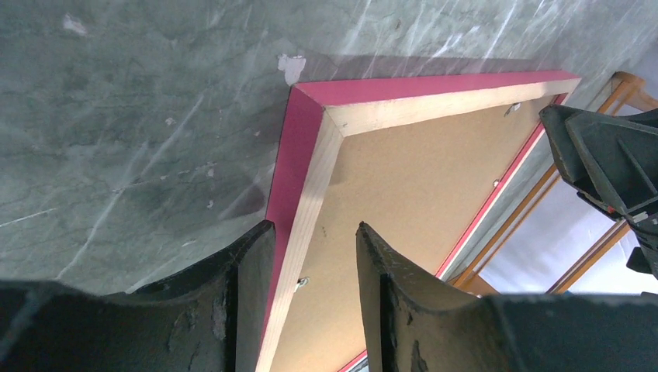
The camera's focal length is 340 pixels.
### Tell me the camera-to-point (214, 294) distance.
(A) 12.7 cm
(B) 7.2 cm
B

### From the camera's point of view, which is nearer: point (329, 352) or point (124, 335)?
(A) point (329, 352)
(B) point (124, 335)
B

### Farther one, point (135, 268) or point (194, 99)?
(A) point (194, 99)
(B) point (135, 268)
B

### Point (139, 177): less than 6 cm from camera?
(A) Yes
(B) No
B

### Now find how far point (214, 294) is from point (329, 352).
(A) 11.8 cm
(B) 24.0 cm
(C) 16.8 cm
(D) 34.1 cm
D

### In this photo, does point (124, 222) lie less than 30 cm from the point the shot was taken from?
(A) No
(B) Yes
B

